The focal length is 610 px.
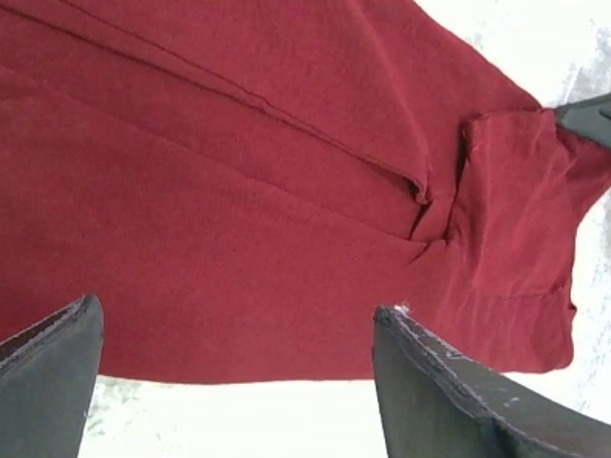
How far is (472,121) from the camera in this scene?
43.7cm

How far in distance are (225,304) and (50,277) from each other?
0.095m

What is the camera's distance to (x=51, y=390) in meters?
0.111

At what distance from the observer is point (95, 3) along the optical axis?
0.814 feet

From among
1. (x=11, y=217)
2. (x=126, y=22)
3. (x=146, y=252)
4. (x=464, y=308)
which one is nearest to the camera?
(x=11, y=217)

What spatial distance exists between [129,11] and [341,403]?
275mm

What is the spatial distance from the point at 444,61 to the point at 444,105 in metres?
0.030

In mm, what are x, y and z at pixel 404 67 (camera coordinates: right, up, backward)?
(63, 103, -394)

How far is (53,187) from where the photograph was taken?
0.246 meters

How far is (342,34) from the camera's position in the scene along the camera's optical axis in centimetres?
33.9

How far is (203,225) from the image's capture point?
30.0 cm

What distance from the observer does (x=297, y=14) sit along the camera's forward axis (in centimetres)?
32.0

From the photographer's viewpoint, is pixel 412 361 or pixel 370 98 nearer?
pixel 412 361

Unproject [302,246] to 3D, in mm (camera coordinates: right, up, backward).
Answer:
(-2, -10, -349)

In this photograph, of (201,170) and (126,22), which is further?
(201,170)

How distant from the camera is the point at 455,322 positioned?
45.1 centimetres

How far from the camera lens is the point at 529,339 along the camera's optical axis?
0.562 meters

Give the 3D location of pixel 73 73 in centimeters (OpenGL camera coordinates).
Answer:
(-9.7, 6.5, -24.8)

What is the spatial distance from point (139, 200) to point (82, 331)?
151 mm

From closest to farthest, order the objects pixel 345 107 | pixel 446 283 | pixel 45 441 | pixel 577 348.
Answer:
pixel 45 441 → pixel 345 107 → pixel 446 283 → pixel 577 348

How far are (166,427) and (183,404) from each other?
1.5cm

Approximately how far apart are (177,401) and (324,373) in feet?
0.328
